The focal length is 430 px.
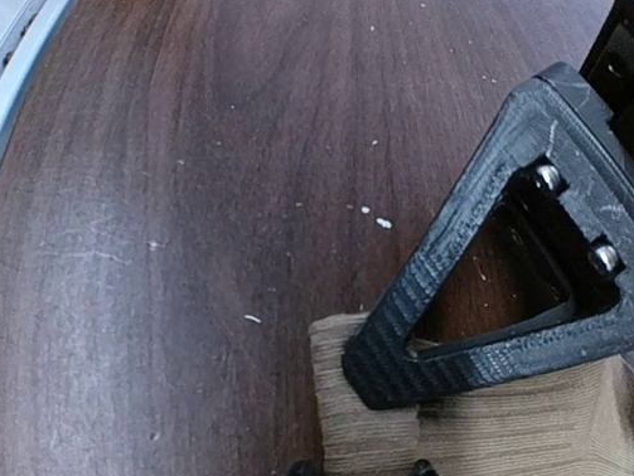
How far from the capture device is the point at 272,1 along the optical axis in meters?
0.171

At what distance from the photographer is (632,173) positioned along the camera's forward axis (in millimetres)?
69

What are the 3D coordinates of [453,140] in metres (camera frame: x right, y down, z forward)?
(0.053, -0.039, 0.159)

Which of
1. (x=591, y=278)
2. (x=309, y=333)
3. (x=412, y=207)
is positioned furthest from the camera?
(x=412, y=207)

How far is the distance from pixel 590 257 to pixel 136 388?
0.356 feet

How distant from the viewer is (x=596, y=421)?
11.3cm

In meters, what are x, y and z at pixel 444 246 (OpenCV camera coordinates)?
(0.027, 0.002, 0.088)

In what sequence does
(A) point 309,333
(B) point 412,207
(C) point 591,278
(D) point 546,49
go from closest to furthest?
(C) point 591,278 → (A) point 309,333 → (B) point 412,207 → (D) point 546,49

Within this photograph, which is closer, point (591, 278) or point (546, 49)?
point (591, 278)

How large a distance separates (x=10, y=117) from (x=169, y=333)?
0.094 m

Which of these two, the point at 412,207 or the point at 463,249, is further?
the point at 412,207

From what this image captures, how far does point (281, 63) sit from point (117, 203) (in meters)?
0.081

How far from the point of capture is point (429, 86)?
0.170 m

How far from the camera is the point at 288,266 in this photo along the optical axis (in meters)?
0.119

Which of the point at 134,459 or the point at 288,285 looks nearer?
the point at 134,459

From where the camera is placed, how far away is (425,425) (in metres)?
0.102

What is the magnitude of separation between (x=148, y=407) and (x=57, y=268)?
45 mm

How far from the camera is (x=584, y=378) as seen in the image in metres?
0.118

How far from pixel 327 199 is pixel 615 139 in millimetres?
84

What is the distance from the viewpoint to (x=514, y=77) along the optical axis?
0.195m

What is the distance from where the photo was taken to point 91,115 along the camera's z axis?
0.124 metres

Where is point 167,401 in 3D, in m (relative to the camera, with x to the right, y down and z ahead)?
(-0.037, 0.040, 0.096)

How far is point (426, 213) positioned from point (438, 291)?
0.179 feet
